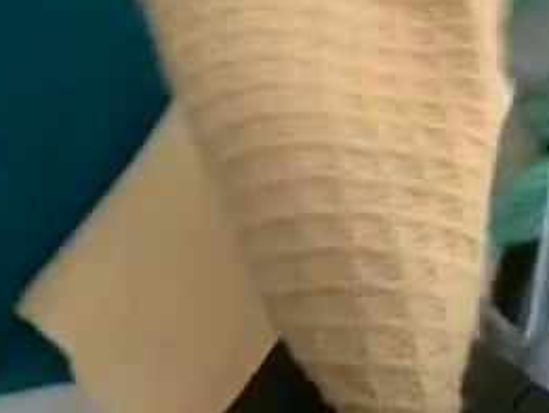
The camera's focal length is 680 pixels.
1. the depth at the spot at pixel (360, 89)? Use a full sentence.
Along the camera's viewing axis, the spot at pixel (360, 89) is 68 millimeters out.
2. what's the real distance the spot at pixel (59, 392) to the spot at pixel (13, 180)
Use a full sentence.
A string stretched from the spot at pixel (59, 392) to the spot at pixel (13, 180) would measure 99 millimeters.
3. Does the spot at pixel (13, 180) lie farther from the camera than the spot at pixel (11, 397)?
no
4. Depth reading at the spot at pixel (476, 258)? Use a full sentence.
Seen from the camera, the spot at pixel (476, 258) lies at a depth of 70 millimeters.
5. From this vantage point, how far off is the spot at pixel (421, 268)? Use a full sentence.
The camera is separated from the spot at pixel (421, 268) by 67 millimeters.
